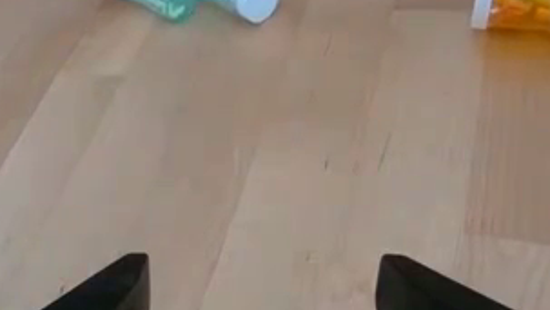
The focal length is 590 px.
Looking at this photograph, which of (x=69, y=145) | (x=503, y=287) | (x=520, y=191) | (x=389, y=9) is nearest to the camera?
(x=503, y=287)

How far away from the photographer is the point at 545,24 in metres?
0.292

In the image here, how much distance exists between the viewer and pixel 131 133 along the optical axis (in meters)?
0.311

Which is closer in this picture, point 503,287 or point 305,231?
point 503,287

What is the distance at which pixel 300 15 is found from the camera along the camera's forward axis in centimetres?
34.7

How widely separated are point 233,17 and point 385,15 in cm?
8.8

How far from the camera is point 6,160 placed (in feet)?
1.028

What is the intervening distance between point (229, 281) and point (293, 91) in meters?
0.111

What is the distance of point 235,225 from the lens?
0.864ft

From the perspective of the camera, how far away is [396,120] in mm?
286

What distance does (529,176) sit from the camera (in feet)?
0.841

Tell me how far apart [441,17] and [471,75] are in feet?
0.150

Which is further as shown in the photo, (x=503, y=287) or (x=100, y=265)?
(x=100, y=265)

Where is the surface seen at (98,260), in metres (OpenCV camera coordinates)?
(-0.082, 0.049, 0.263)

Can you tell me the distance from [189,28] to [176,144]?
0.091 metres

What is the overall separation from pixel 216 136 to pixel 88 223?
0.078m

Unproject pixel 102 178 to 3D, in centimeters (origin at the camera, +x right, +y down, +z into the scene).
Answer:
(-8.9, 1.2, 29.4)

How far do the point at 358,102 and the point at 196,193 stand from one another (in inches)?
3.60

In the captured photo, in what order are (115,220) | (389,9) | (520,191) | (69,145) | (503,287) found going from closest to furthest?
(503,287) < (520,191) < (115,220) < (69,145) < (389,9)

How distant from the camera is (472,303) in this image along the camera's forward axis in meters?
0.084

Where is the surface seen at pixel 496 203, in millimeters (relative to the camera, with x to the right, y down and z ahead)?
(89, 20, 251)

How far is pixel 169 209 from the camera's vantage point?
0.275 metres

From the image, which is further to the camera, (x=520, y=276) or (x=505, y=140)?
(x=505, y=140)
